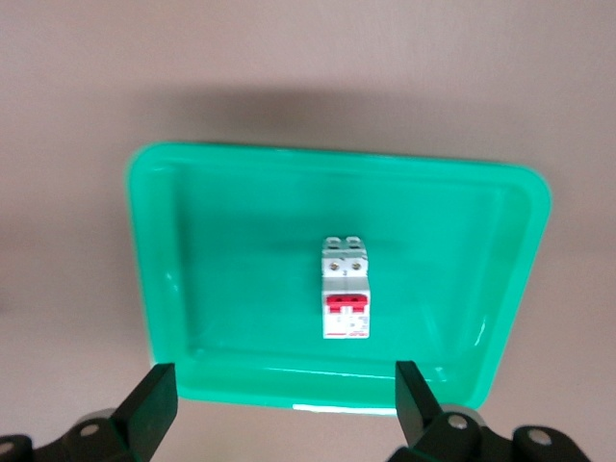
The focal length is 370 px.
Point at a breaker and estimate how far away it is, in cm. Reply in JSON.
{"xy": [345, 290], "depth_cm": 28.3}
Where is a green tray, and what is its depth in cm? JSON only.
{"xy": [154, 241], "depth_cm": 31.8}
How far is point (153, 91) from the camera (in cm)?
29.0
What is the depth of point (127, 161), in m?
0.313
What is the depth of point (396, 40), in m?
0.268
